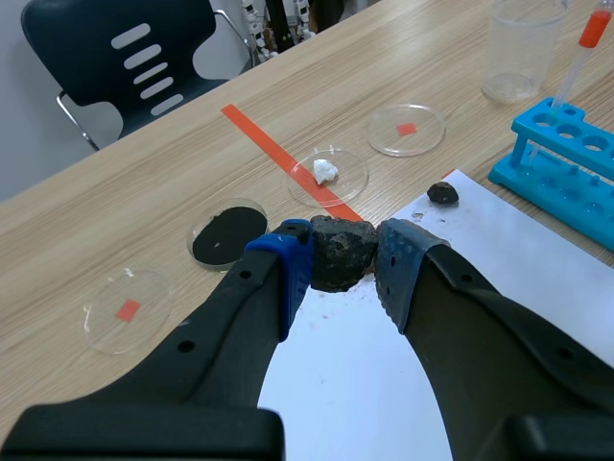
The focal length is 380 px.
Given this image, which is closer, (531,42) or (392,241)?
(392,241)

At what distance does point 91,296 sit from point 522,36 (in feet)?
1.70

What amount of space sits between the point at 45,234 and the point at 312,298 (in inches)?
13.84

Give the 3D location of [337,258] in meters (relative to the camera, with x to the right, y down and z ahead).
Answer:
(0.010, 0.008, 0.144)

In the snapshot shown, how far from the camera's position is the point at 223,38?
182.4 centimetres

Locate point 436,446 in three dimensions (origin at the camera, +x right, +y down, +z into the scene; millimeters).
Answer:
(85, 141, 252)

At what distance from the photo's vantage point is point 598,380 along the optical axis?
0.07 meters

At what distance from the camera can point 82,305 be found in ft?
1.25

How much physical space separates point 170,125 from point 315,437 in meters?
0.47

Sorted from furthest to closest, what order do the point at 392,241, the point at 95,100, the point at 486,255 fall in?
the point at 95,100
the point at 486,255
the point at 392,241

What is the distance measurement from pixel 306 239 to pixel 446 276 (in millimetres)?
51

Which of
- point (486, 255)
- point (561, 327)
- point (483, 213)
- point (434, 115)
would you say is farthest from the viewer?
point (434, 115)

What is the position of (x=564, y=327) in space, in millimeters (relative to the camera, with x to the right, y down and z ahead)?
(192, 68, 281)

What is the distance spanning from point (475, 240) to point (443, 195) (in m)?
0.05

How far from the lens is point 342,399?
0.28 m

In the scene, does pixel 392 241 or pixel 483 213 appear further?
pixel 483 213

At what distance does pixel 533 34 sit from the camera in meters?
0.38

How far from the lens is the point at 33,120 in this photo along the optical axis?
1.04 meters

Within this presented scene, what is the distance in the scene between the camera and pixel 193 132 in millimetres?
530

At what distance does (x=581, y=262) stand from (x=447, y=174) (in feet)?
0.48

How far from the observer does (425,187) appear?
15.41 inches

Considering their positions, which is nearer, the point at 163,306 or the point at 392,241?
the point at 392,241

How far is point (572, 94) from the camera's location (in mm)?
436
